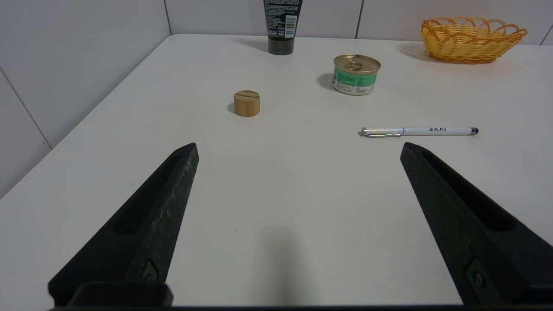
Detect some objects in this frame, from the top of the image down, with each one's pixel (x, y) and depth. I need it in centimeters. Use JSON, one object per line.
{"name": "black tube", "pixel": [282, 16], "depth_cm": 46.8}
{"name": "yellow wicker basket", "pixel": [462, 40], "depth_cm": 52.0}
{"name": "tin can", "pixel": [354, 74], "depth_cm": 37.6}
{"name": "wooden block", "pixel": [246, 103], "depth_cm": 33.4}
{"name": "white pen", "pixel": [398, 132], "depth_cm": 31.6}

